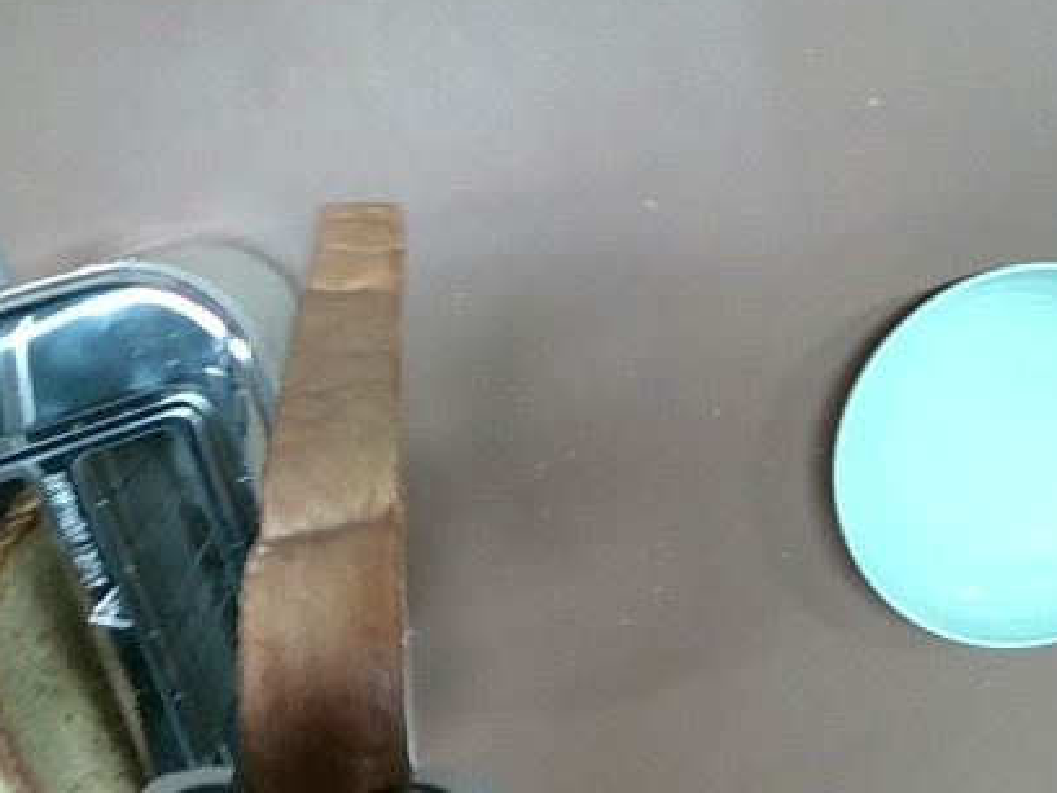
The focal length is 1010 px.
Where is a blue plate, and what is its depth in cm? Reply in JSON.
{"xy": [1024, 465], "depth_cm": 51.7}
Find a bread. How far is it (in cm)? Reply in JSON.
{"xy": [29, 698], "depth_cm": 30.6}
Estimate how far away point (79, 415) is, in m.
0.318
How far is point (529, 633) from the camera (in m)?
0.530
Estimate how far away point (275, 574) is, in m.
0.120
